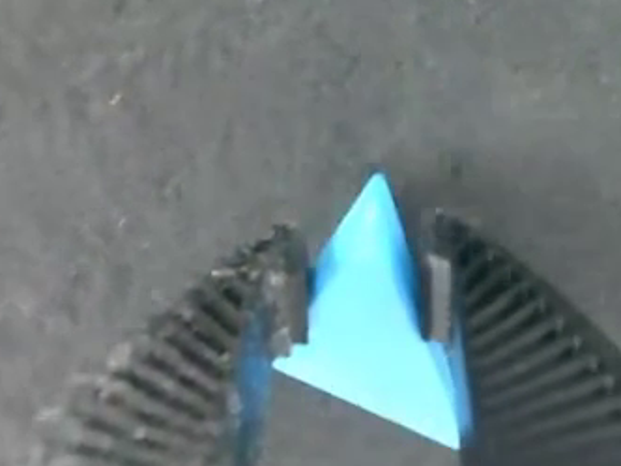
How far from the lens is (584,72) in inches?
4.98

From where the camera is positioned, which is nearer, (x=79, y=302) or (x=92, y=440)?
(x=92, y=440)

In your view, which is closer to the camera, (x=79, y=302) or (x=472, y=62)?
(x=472, y=62)

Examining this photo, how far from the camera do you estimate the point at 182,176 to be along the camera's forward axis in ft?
0.45

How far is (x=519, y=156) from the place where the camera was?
0.439ft

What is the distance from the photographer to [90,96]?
0.13 m

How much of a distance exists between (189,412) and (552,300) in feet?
0.16

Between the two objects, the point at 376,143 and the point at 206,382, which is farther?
the point at 376,143

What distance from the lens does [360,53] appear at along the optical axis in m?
0.13

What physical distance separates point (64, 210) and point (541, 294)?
7.6 centimetres

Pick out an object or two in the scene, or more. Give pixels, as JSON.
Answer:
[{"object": "light blue triangle", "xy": [373, 324]}]

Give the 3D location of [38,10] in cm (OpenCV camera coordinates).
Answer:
(-3.9, -3.2, 12.4)

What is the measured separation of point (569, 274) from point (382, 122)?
0.04 m

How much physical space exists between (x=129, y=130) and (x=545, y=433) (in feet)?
0.25

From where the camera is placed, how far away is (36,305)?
14.9 cm

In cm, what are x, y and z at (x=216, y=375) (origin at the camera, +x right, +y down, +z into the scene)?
(-1.1, 1.6, 10.0)

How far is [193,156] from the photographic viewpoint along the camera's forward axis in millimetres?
135

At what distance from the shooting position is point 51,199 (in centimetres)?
13.9
